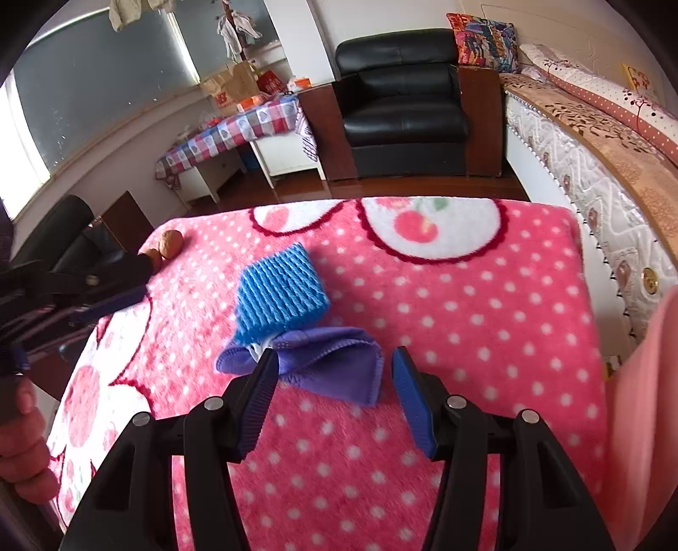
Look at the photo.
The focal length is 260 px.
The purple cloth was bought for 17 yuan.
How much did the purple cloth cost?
The purple cloth cost 17 yuan.

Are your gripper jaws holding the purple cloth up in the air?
No, it's lying on the blanket.

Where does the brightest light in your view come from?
The window on the left

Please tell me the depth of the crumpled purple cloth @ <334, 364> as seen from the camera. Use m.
0.13 m

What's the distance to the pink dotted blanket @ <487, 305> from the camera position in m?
0.14 m

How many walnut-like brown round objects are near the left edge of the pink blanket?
There are two brown round objects there.

